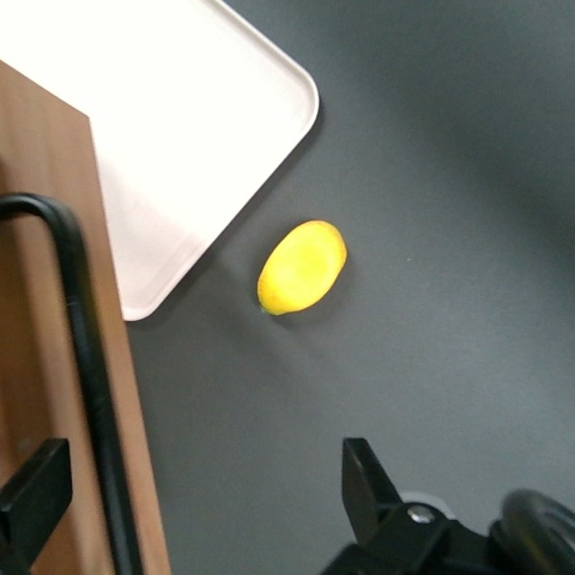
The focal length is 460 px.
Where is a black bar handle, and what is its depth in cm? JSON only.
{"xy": [7, 206], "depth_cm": 15.8}
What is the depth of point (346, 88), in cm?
37.7
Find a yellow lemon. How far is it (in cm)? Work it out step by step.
Pixel: (303, 266)
Endpoints: (272, 313), (331, 225)
Size in the image = √((331 - 272)² + (313 - 225)²) = 106 px
Actual size ≈ 8.3 cm
Distance = focal length × actual size / size in the image = 460 × 8.3 / 106 = 36.0 cm
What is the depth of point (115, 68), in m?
0.413
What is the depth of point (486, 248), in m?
0.365
